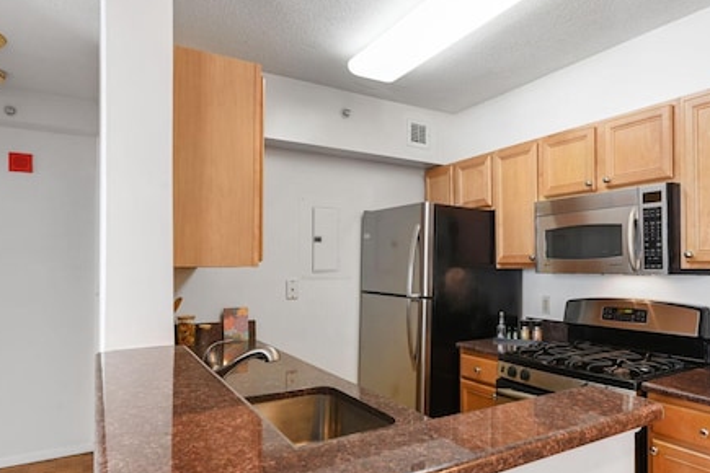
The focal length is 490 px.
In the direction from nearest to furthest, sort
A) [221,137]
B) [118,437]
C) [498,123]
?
[118,437]
[221,137]
[498,123]

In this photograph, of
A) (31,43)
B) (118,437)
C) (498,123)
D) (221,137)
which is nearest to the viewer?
(118,437)

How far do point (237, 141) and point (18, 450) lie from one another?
9.99 feet

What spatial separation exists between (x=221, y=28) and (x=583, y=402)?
7.67 ft

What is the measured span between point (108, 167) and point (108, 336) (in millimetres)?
509

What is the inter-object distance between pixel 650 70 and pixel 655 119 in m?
0.34

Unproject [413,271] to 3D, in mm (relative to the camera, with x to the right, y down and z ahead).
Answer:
(361, 214, 2950)

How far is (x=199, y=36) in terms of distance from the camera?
8.65 ft

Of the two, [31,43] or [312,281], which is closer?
[31,43]

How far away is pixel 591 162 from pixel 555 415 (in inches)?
76.2

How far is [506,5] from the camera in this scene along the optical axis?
1.84 meters

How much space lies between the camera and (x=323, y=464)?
2.35ft

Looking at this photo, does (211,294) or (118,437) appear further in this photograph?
(211,294)

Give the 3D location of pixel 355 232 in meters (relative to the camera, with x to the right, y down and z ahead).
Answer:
(0.01, -0.02, 3.54)

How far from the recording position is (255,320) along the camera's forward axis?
10.5ft

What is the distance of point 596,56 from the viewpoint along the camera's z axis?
2.66m

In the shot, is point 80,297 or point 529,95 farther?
point 80,297

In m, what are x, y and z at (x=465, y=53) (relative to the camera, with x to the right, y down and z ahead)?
(0.60, -0.98, 2.65)

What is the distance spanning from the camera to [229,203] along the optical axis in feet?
6.11

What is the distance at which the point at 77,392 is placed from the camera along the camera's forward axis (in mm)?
3645

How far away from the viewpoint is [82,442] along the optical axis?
3662 mm

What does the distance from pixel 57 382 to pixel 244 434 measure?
343 centimetres

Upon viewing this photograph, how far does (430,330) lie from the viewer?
2840 mm
